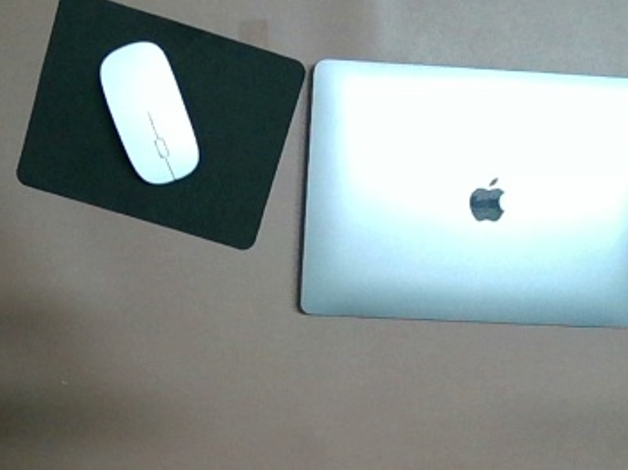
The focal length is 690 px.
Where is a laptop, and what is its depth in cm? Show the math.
Position in the image: (483, 196)
Opposite edges: (478, 321), (494, 72)
Apparent size = √((494 − 478)² + (321 − 72)²) = 250 px
True size ≈ 20.9 cm
Depth = focal length × true size / apparent size = 690 × 20.9 / 250 = 57.7 cm
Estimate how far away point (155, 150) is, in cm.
55.8
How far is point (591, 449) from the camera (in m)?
0.633
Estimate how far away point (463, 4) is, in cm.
56.2
